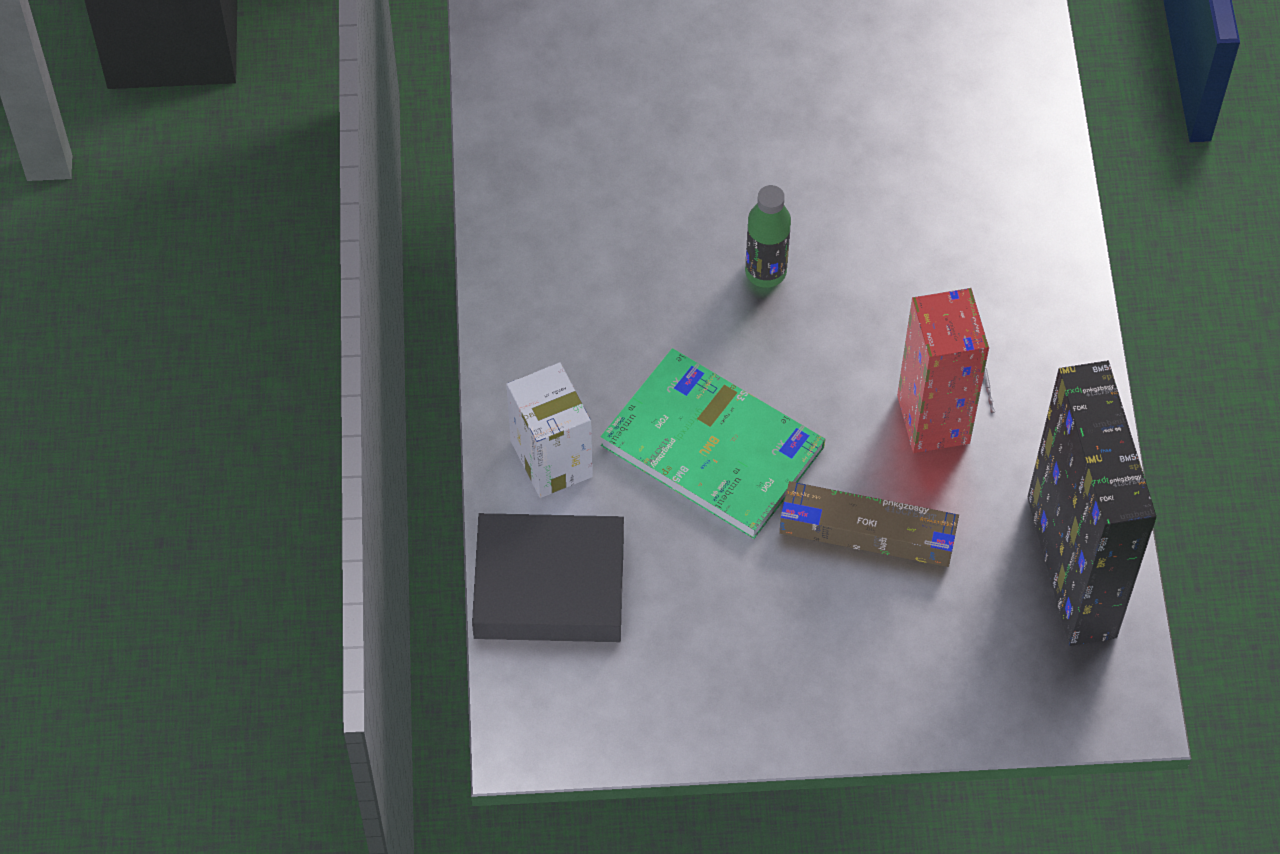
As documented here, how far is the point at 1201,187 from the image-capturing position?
4.181m

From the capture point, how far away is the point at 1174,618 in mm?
3839

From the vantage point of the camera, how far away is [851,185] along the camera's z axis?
3448 mm

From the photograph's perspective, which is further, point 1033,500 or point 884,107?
point 884,107

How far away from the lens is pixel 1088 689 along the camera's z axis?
312.3 cm

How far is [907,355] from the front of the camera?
3.205 m

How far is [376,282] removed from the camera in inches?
136.11

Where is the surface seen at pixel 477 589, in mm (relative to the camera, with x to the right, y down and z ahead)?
(-174, 174, 3137)

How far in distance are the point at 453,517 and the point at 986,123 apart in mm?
920

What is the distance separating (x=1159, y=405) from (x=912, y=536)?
0.939 metres

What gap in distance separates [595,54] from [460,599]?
2.512 ft

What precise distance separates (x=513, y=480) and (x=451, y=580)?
641 millimetres

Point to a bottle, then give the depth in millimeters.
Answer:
(768, 238), 3289 millimeters

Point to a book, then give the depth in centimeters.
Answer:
[712,442], 325.0 centimeters

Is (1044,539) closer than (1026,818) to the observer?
Yes

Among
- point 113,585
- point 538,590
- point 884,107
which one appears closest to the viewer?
point 538,590

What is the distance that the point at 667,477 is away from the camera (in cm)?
322.8

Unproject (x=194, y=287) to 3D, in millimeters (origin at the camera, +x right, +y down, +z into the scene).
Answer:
(-622, -195, 4094)

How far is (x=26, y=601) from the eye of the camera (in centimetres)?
384.9
